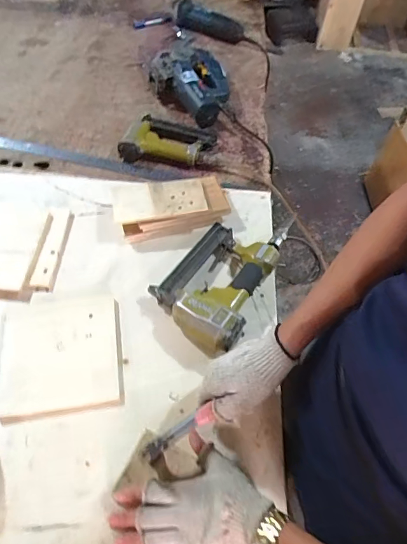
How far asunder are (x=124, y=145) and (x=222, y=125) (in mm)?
240

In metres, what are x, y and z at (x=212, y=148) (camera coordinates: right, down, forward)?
(0.019, -0.276, 0.887)

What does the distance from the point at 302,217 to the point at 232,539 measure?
4.746ft

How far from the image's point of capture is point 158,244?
727mm

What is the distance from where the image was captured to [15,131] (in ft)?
3.023

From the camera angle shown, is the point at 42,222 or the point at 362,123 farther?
the point at 362,123

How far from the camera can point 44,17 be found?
1142mm

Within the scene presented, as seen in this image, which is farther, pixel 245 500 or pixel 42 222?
pixel 42 222

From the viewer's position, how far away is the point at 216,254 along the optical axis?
0.706 metres

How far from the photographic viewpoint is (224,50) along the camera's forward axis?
109.6 cm

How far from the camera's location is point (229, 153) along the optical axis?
35.11 inches

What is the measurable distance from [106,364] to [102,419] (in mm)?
79

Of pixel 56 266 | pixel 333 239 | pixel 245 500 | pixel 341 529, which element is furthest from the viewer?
pixel 333 239

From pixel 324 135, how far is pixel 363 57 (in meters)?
0.687

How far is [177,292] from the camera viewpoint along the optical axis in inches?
24.52

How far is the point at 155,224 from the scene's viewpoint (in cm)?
70.5

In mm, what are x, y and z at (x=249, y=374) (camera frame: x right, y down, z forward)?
(56, 126, 485)

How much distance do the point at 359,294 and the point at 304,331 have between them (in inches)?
3.01

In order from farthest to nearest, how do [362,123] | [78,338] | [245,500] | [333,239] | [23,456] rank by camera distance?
[362,123] → [333,239] → [78,338] → [23,456] → [245,500]

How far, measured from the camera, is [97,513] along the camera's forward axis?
498mm

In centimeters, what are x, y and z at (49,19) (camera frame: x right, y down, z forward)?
(-44.4, -72.6, 114.0)

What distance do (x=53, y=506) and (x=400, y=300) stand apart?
0.480 m

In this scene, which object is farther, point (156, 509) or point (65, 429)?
point (65, 429)
